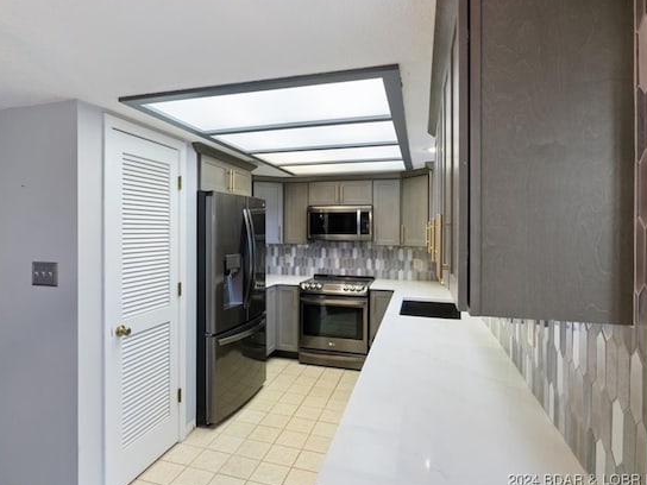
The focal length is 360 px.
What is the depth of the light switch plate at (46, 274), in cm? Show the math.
Edge pixels: (31, 274), (58, 274)
Real span ≈ 14.0 cm
Span in the image = 58 - 31 = 27 px
Depth = focal length * real span / span in the image = 360 * 14.0 / 27 = 186.7 cm
